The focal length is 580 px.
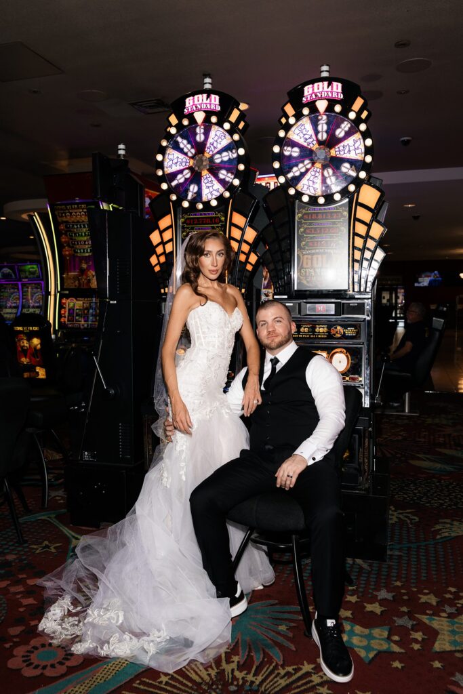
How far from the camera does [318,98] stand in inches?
117

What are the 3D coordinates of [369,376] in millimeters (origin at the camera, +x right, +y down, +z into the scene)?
(696, 148, 2895)

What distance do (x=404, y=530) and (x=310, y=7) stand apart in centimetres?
343

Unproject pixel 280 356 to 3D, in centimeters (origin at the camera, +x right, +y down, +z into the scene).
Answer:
(21, 4, 239)

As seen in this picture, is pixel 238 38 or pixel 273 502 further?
pixel 238 38

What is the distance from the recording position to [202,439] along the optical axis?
2426 millimetres

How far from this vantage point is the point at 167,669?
1.91m

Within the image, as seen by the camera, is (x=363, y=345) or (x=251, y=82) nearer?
(x=363, y=345)

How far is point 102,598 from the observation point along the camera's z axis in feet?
7.24

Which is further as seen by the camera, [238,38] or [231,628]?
[238,38]

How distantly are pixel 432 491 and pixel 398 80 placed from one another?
3.62 meters

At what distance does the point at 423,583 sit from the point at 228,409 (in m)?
1.13

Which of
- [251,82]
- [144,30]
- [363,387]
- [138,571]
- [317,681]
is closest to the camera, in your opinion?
[317,681]

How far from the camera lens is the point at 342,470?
278 cm

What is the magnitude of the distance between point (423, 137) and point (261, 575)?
19.4 ft

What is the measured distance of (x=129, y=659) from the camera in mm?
1972

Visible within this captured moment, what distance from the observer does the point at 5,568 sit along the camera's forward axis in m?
2.66

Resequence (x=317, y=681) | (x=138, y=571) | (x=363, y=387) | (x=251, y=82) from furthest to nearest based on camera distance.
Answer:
1. (x=251, y=82)
2. (x=363, y=387)
3. (x=138, y=571)
4. (x=317, y=681)

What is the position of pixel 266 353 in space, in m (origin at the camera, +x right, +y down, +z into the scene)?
(0.15, 0.03, 2.49)

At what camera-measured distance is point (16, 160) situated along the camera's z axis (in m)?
7.64

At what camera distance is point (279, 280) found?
3.20m

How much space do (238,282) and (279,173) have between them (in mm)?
629

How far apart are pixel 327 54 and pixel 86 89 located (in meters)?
2.23
